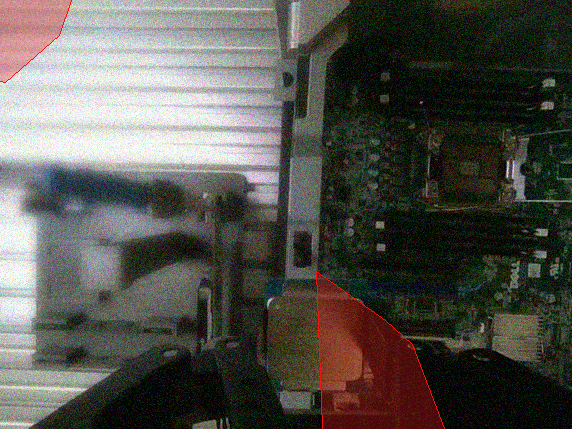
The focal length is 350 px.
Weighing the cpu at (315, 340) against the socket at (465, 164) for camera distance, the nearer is the cpu.
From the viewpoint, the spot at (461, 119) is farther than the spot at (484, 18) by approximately 87 mm.
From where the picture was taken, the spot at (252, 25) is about 355 mm away.
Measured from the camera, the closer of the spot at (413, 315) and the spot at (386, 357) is the spot at (386, 357).
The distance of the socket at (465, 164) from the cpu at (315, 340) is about 271 mm.
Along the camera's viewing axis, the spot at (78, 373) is 371 mm out.
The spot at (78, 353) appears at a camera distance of 358 mm.
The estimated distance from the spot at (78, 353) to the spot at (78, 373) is 30 mm.
